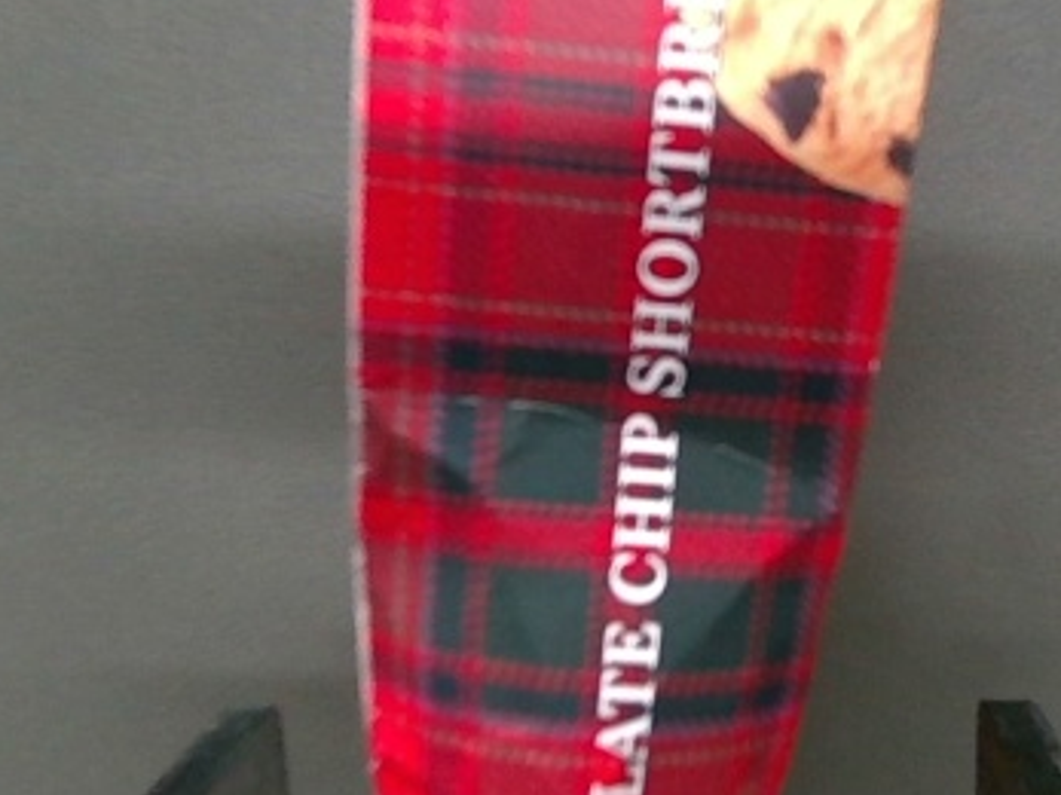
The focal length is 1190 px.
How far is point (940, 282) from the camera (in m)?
0.18
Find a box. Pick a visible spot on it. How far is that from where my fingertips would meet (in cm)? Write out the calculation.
Where the fingertips would meet: pixel (621, 708), depth ≈ 16.3 cm
Box: pixel (628, 282), depth ≈ 9.3 cm
Forward = object depth − fingertip depth = 9.3 − 16.3 = -7.0 cm
Right of the fingertips ≈ 0.6 cm
Down from the fingertips ≈ -5.6 cm
Distance = √(forward² + right² + down²) = √((-7.0)² + 0.6² + (-5.6)²) = 9.0 cm
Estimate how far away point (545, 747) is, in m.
0.10
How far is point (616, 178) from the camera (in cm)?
9.1
